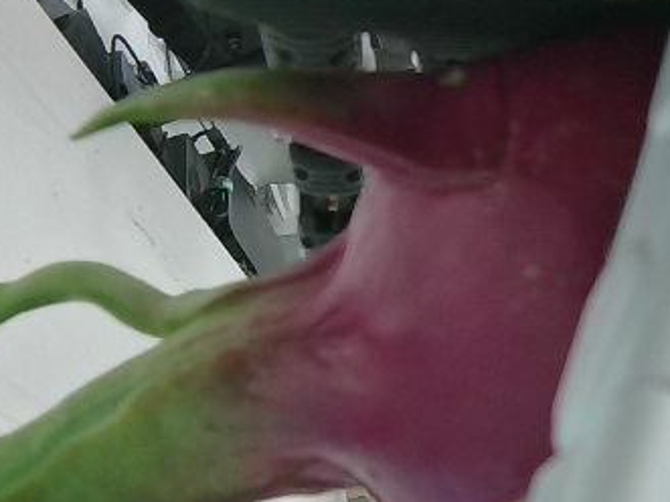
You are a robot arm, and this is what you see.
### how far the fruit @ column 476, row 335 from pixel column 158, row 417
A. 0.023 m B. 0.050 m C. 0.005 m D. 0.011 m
B

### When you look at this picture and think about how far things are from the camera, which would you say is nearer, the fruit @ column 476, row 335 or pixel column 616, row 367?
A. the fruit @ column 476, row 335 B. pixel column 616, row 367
B

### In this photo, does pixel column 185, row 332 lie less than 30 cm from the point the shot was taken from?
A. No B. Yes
B

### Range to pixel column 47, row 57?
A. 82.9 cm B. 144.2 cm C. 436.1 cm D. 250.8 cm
A

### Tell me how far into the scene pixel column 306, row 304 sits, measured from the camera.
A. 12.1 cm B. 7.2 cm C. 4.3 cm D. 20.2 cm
A

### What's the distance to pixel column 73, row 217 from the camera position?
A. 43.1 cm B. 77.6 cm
B

